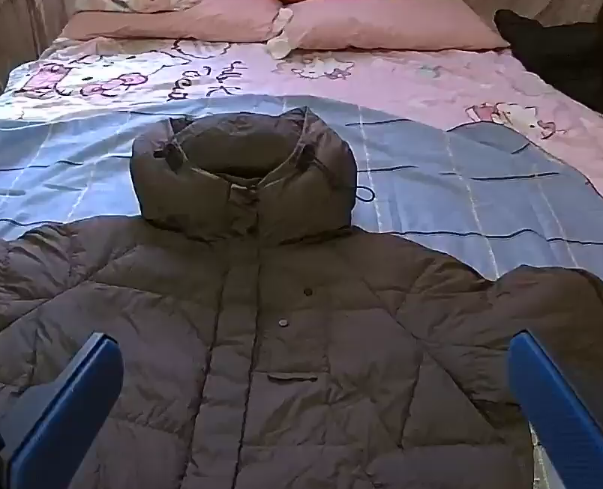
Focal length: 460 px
- Which would the camera see as farther away: the spot at pixel (578, 296) or the spot at pixel (345, 66)?
A: the spot at pixel (345, 66)
B: the spot at pixel (578, 296)
- A
- Which would the camera see as farther away: the spot at pixel (490, 176) or the spot at pixel (326, 225)?
A: the spot at pixel (490, 176)
B: the spot at pixel (326, 225)
- A
- Which would the camera see as farther away: the spot at pixel (146, 470) or the spot at pixel (322, 287)?
A: the spot at pixel (146, 470)
B: the spot at pixel (322, 287)
- B
- how far is it the spot at pixel (146, 470) to the spot at pixel (322, 287)
A: 51.4cm
B: 29.9cm
- B
- Let me know the depth of the spot at pixel (461, 447).
A: 40.1cm
B: 25.9cm
- A
- If I drew a straight line from the spot at pixel (578, 296) to the spot at pixel (490, 176), how long would it be?
A: 17.3cm
B: 33.9cm
- B
